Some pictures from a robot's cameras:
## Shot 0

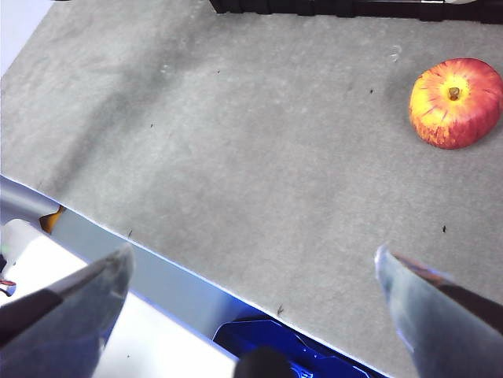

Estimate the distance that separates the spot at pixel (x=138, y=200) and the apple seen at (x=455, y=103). about 0.372 metres
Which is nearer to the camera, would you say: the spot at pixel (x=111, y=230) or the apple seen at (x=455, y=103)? the apple seen at (x=455, y=103)
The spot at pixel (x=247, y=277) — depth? about 0.364 metres
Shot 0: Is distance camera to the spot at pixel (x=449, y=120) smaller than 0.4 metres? yes
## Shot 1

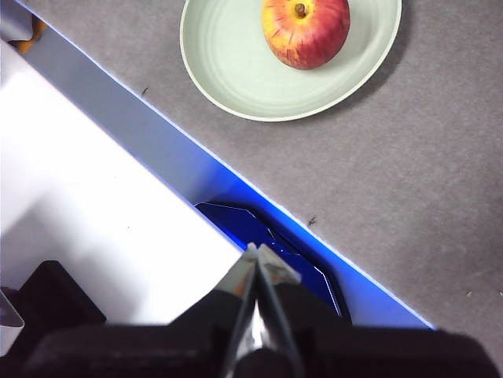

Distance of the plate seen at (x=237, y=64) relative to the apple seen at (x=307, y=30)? about 0.101 metres
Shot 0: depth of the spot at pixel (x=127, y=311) about 0.084 metres
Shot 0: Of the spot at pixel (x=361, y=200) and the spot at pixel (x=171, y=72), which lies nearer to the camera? the spot at pixel (x=361, y=200)
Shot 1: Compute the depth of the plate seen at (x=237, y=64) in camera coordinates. about 0.353 metres
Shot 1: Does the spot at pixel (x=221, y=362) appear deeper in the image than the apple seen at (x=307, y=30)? no
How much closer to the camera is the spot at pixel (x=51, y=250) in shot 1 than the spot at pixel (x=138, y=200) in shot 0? 0.095 metres
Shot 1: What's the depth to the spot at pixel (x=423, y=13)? about 0.315 metres
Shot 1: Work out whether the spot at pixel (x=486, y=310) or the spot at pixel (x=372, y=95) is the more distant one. the spot at pixel (x=372, y=95)
